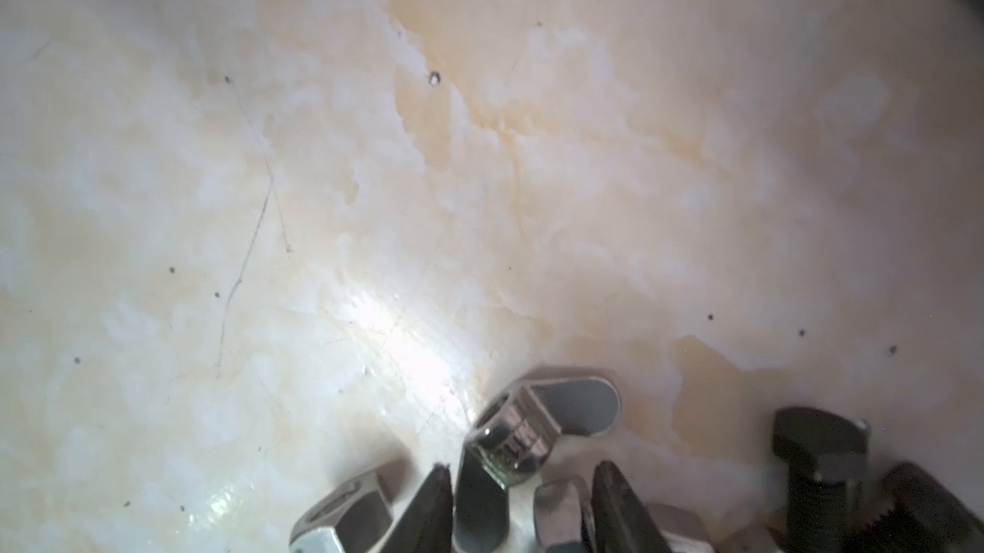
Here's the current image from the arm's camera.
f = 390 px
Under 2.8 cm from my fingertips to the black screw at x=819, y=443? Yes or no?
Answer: no
